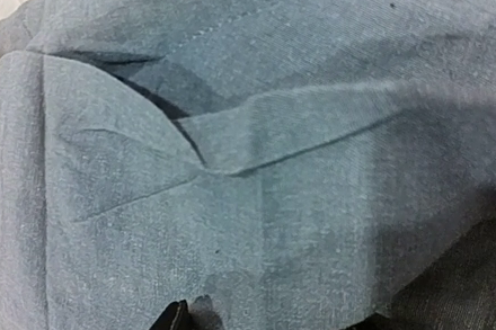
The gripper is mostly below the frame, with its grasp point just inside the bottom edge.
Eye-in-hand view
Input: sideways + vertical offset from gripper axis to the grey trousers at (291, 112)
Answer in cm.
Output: 0.8 cm right; 4.6 cm up
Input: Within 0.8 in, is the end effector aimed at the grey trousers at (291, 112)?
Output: no
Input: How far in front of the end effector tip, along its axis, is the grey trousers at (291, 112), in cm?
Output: roughly 3.2 cm
